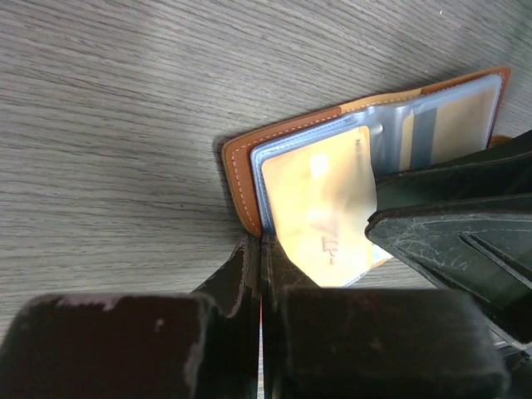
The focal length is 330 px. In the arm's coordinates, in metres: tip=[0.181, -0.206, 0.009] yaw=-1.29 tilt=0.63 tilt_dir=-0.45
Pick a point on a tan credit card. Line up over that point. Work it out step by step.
Tan credit card: pixel (320, 183)
Spot straight below the gripper: (255, 236)
Gap right in the picture: about 0.028 m
Gap up in the picture: about 0.025 m
Picture right, in the arm's axes = (cos(yaw), sin(yaw)) = (cos(-1.29), sin(-1.29)) = (0.277, -0.961)
Picture up, in the arm's axes = (-sin(yaw), cos(yaw)) = (0.961, 0.277)
Move = gap right * picture right + gap up * picture up = 0.028 * (0.277, -0.961) + 0.025 * (0.961, 0.277) = (0.032, -0.020) m
Goal = tip + move = (0.181, -0.206) + (0.032, -0.020) = (0.213, -0.226) m
Distance to move = sqrt(0.032^2 + (-0.020)^2) = 0.038 m
Lined up already (within 0.02 m)? 0.038 >= 0.02, so no
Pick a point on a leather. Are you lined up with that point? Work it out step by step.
Leather: pixel (237, 150)
Spot straight below the gripper: (255, 236)
Gap right in the picture: about -0.009 m
Gap up in the picture: about 0.044 m
Picture right, in the arm's axes = (cos(yaw), sin(yaw)) = (cos(-1.29), sin(-1.29)) = (0.277, -0.961)
Picture up, in the arm's axes = (-sin(yaw), cos(yaw)) = (0.961, 0.277)
Move = gap right * picture right + gap up * picture up = -0.009 * (0.277, -0.961) + 0.044 * (0.961, 0.277) = (0.040, 0.021) m
Goal = tip + move = (0.181, -0.206) + (0.040, 0.021) = (0.221, -0.185) m
Distance to move = sqrt(0.040^2 + 0.021^2) = 0.045 m
Lined up (within 0.02 m)? 0.045 >= 0.02, so no
